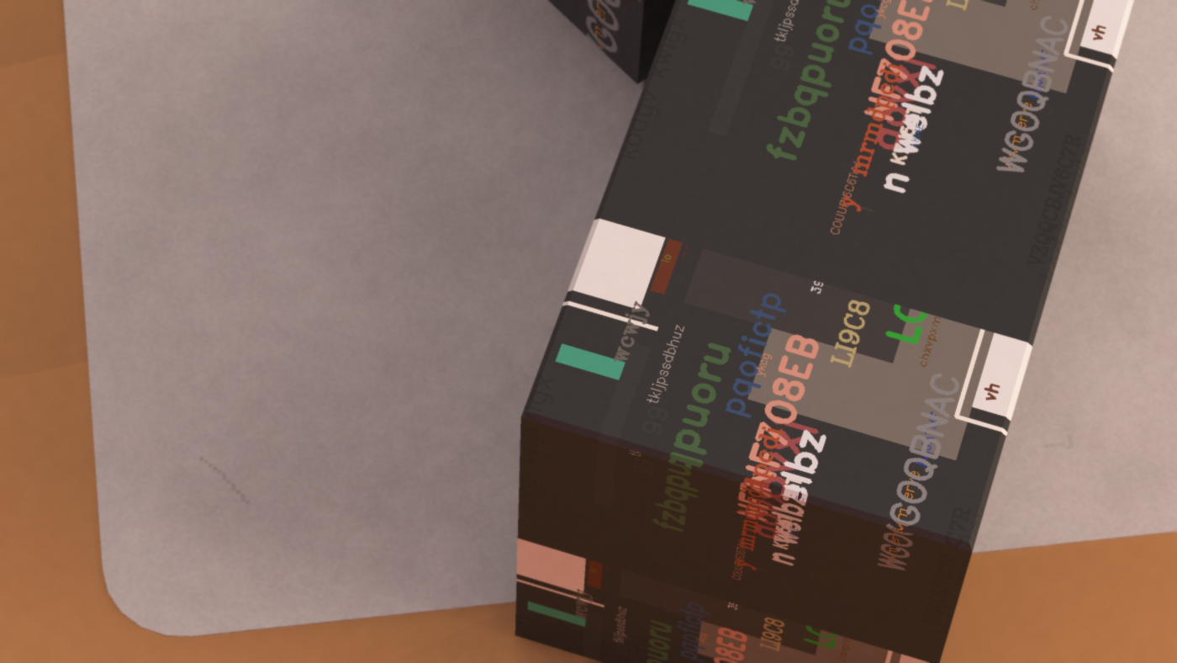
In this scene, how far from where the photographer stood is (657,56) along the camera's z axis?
51.2cm

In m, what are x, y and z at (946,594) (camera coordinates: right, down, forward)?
(0.050, 0.037, 0.488)

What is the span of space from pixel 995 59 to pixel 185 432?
0.484ft

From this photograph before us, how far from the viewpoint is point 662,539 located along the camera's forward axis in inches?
19.75

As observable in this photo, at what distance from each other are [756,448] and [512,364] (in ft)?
0.33

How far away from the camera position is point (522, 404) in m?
0.57

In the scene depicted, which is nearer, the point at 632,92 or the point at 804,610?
the point at 804,610

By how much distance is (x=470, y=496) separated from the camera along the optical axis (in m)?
0.56

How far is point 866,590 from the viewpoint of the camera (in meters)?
0.49

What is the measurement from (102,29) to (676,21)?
0.430 ft

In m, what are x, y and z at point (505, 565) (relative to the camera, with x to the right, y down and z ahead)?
(-0.013, 0.038, 0.555)

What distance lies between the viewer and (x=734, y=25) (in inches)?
20.26

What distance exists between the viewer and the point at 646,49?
59.1 centimetres

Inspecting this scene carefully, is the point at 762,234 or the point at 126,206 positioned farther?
the point at 126,206

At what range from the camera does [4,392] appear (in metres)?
0.57

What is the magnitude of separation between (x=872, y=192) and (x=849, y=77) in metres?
0.02

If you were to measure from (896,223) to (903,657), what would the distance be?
6.5 centimetres

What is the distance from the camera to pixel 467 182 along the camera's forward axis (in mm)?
589

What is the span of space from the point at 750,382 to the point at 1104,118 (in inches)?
5.48

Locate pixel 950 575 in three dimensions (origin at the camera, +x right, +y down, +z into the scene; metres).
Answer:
(0.050, 0.034, 0.483)
